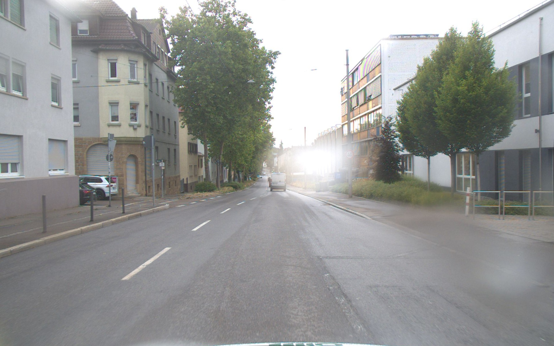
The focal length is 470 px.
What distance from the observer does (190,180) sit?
6197 centimetres

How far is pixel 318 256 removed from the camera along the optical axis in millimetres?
8548

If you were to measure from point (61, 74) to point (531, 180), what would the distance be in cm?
2390

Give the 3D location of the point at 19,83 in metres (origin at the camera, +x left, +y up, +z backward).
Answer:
(11.11, 3.50, -19.78)

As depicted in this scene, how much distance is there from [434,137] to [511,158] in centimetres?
547

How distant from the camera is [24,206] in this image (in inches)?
758

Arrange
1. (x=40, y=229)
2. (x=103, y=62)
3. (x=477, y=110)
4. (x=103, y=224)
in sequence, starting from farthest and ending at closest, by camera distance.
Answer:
(x=103, y=62) > (x=477, y=110) > (x=103, y=224) > (x=40, y=229)

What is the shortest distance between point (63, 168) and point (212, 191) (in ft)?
58.4

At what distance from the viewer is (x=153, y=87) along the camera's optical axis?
4231 cm

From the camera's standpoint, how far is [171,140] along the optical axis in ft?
164

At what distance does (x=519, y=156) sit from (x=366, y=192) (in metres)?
8.65

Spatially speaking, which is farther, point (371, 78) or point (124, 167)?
point (371, 78)

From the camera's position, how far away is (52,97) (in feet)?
72.9

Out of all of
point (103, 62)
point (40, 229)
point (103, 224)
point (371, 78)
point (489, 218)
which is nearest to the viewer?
point (40, 229)

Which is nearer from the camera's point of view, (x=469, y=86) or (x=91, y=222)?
(x=91, y=222)

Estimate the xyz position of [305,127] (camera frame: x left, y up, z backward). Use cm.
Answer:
(-332, 565, -6472)

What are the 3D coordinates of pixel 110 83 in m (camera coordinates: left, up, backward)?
(13.24, 6.38, -36.09)

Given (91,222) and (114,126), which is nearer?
(91,222)

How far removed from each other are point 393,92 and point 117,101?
29.8 m

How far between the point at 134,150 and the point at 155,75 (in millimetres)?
9200

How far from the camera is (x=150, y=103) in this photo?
1616 inches

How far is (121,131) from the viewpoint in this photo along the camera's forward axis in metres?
36.1

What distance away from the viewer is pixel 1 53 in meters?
18.1
